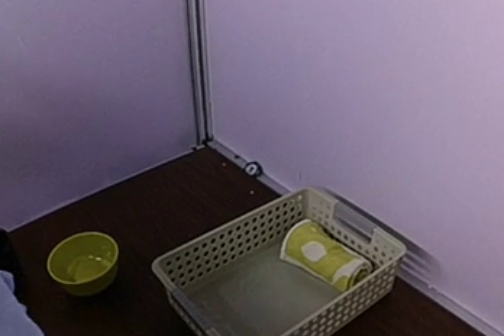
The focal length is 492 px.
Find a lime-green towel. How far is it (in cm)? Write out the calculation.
Position in the image: (324, 254)
Opposite edges: (314, 274), (336, 240)
Size in pixels = √((336 - 314)² + (274 - 240)²) = 40 px
True size ≈ 5.9 cm
Distance = focal length · true size / size in pixels = 492 · 5.9 / 40 = 72.6 cm
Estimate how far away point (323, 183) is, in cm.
84.9
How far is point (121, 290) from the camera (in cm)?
69.0
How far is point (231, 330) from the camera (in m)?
0.641
